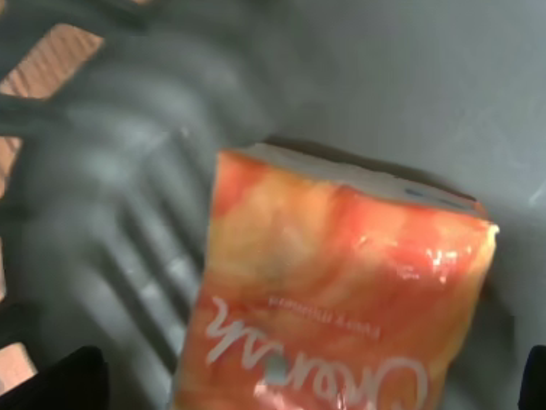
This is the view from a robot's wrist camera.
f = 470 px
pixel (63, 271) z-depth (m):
0.13
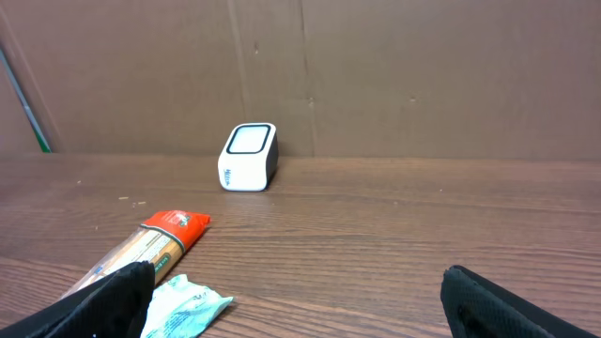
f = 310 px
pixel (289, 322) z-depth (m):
0.30
